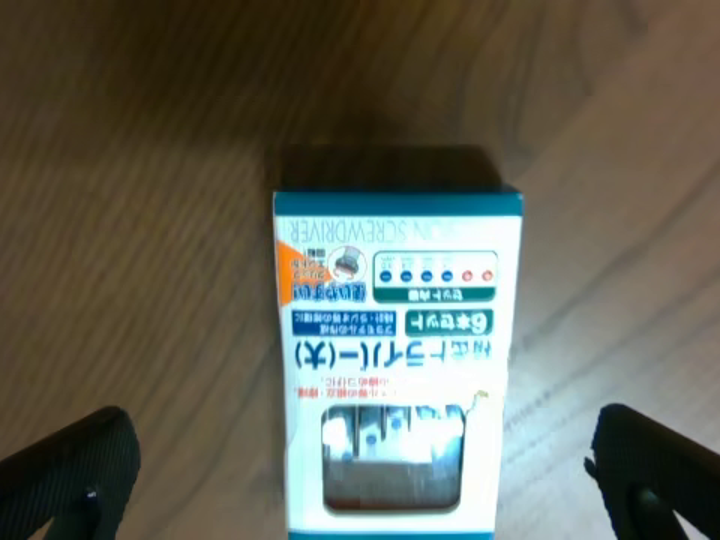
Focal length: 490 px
Query: How far forward of the tool tip is the packet seen at (392, 360), along the tool axis?
Result: 5.6 centimeters
Query: In which direction and by how much should the end effector translate sideways to align with the packet seen at (392, 360)?
Result: 1.1 centimeters right
